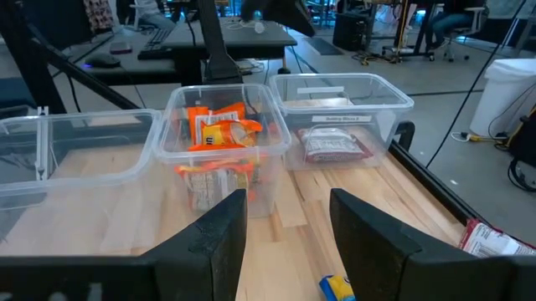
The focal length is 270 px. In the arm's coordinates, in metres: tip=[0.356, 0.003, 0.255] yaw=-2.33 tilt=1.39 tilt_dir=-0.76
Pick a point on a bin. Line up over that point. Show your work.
Bin: pixel (345, 109)
Where the gripper would land: below the picture
Error right in the picture ≈ 0.130 m
Error up in the picture ≈ 0.361 m
Picture right, in the arm's axes = (cos(yaw), sin(yaw)) = (cos(-2.33), sin(-2.33)) = (-0.688, -0.725)
Picture up, in the arm's axes = (-sin(yaw), cos(yaw)) = (0.725, -0.688)
Move = error right * picture right + error up * picture up = 0.130 * (-0.688, -0.725) + 0.361 * (0.725, -0.688) = (0.172, -0.343) m
Goal = tip + move = (0.356, 0.003) + (0.172, -0.343) = (0.528, -0.340) m
Length of the move = sqrt(0.172^2 + (-0.343)^2) = 0.384 m
Already lined up (within 0.02 m)? 0.384 >= 0.02, so no
